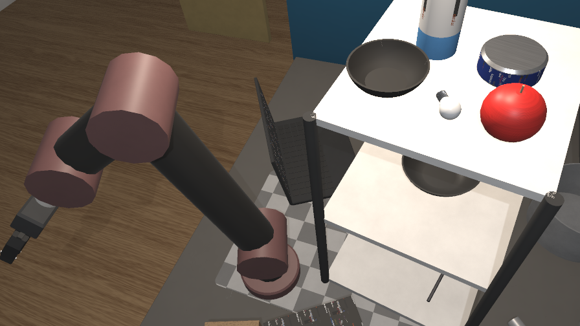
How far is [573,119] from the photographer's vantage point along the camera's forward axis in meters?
0.56

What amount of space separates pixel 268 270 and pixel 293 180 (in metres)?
0.34

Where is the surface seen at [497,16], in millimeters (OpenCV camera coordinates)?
(332, -234, 706)

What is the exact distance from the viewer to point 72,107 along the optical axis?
8.314 feet

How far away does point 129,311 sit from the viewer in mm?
1736

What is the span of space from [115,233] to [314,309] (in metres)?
1.34

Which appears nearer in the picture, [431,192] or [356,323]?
[431,192]

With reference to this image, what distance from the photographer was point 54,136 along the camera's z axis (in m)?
0.72

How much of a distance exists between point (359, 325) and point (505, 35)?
0.60 m

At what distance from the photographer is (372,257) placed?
1.04m

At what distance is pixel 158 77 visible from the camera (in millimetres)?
614

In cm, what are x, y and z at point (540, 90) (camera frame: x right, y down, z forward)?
(33.8, -9.7, 59.7)

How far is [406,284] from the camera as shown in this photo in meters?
0.99

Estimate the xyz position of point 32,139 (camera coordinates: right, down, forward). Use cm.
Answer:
(-140.3, -12.8, 240.4)

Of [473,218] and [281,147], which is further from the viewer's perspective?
[281,147]

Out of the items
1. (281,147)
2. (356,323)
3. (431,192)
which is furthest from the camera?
(281,147)

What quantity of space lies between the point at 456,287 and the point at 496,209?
0.881 feet

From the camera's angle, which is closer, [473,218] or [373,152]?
[473,218]

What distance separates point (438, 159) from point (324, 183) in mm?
655

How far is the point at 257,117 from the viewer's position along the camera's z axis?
7.654 feet

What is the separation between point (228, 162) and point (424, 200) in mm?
1454

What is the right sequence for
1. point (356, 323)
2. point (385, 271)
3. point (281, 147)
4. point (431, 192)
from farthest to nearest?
point (281, 147), point (385, 271), point (356, 323), point (431, 192)

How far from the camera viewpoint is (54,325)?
1733 mm
